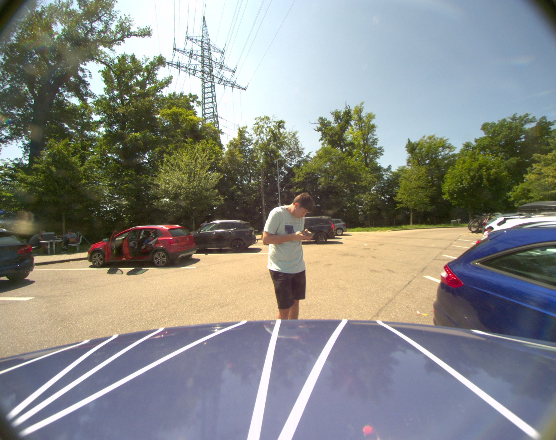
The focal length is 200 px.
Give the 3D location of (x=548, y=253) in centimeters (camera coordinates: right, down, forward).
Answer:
(184, 22, 134)

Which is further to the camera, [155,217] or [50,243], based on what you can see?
[155,217]

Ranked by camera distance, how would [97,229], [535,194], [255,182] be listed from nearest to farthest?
1. [535,194]
2. [97,229]
3. [255,182]

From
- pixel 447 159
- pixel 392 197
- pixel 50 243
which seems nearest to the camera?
pixel 50 243

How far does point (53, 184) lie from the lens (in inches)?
446

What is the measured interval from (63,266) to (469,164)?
3768 cm

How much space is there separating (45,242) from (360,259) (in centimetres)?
1570

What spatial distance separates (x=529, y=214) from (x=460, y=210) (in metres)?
40.8

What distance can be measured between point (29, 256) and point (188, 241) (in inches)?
164

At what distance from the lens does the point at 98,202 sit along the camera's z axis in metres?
13.5

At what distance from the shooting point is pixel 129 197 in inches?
860

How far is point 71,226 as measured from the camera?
17.3 metres

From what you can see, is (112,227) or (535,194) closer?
(535,194)

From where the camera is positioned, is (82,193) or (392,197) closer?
(82,193)

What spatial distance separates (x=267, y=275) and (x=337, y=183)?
2676 cm

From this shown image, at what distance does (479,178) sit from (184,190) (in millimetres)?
33105

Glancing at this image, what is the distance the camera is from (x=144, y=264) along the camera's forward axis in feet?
22.4

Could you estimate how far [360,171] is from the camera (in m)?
30.0

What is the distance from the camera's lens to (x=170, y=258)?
677 cm

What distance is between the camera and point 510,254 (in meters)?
1.51

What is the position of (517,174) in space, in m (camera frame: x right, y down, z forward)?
(54.39, -10.80, 44.64)

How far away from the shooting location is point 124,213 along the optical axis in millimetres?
19453

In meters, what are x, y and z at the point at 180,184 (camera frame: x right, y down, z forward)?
(-7.48, -2.86, 14.84)
